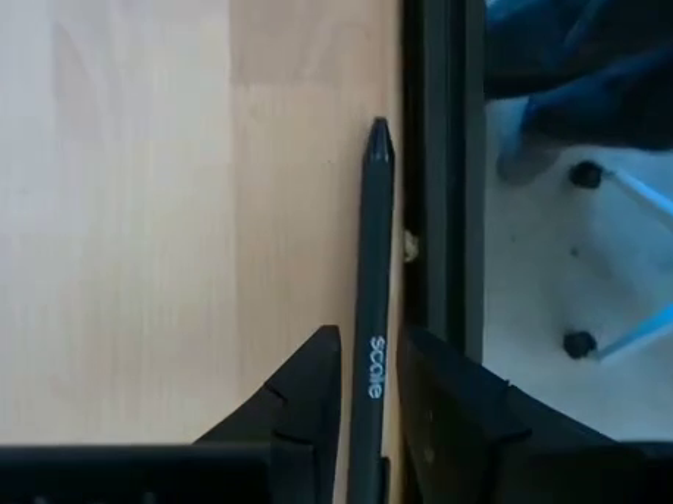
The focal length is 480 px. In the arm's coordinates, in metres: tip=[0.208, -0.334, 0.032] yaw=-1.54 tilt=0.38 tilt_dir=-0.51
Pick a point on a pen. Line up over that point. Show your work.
Pen: pixel (372, 315)
Where the gripper would land: (331, 327)
Error right in the picture ≈ 0.010 m
Error up in the picture ≈ 0.005 m
Picture right, in the arm's axes = (cos(yaw), sin(yaw)) = (cos(-1.54), sin(-1.54)) = (0.031, -1.000)
Picture up, in the arm's axes = (-sin(yaw), cos(yaw)) = (1.000, 0.031)
Move = error right × picture right + error up × picture up = 0.010 × (0.031, -1.000) + 0.005 × (1.000, 0.031) = (0.005, -0.010) m
Target = tip + move = (0.208, -0.334) + (0.005, -0.010) = (0.213, -0.344) m
Length of the move = √(0.005² + (-0.010)²) = 0.011 m
Lined up before moving (within 0.02 m)? 0.011 < 0.02, so yes
